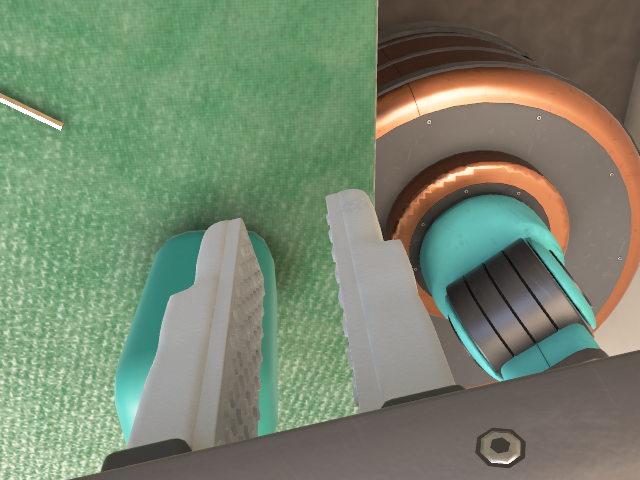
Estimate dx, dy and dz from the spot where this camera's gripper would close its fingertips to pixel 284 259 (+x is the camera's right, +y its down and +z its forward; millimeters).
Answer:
(-25, 18, 376)

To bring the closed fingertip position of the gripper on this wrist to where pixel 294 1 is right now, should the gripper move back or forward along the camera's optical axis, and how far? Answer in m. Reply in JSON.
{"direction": "forward", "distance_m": 0.271}

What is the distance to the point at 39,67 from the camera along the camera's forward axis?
434 mm

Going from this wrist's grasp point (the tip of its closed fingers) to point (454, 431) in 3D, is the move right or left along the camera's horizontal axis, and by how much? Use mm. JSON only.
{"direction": "right", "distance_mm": 21}

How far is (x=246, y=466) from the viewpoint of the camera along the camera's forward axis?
0.063 metres

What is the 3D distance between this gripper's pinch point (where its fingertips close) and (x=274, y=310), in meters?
0.297

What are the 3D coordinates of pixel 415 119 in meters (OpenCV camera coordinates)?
(0.128, -0.161, 0.785)

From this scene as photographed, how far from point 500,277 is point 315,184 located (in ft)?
0.910

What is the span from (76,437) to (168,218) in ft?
0.938

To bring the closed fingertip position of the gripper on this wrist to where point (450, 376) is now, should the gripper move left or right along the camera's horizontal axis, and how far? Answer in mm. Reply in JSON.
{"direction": "right", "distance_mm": 26}

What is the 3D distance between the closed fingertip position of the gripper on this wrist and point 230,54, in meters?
0.323

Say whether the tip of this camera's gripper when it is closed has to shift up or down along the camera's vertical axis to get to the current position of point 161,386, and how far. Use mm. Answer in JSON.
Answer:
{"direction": "down", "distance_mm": 25}

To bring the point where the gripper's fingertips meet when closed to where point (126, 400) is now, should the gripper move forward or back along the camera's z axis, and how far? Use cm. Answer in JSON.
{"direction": "forward", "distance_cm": 19.2}

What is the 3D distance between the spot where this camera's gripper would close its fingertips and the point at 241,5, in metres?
0.322

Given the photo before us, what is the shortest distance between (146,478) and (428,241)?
744 millimetres

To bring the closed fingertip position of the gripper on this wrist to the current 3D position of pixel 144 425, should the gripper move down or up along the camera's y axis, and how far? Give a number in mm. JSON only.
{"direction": "down", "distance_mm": 29}

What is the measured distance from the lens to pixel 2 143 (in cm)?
46.0

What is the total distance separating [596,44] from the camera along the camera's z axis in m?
1.192

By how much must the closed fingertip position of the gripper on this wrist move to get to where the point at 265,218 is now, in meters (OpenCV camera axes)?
(-0.040, -0.018, 0.355)

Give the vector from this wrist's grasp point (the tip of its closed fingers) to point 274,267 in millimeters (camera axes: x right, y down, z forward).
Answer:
(-31, 24, 342)
